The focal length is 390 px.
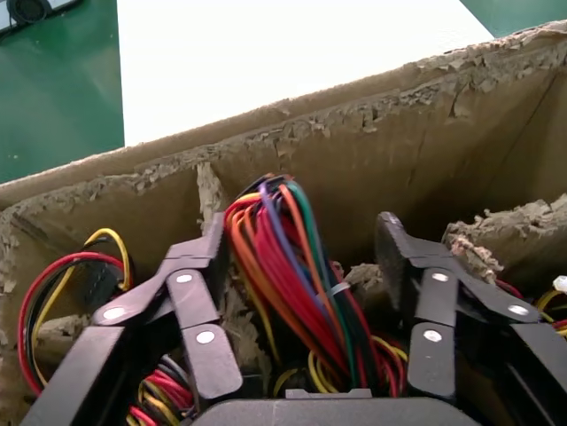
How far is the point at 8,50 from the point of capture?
1658 mm

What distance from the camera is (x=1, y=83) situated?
1.543 m

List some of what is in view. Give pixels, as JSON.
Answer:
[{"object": "cardboard box", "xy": [165, 169]}]

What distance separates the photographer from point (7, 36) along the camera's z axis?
171.2cm

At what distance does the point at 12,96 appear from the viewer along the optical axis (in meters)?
1.490
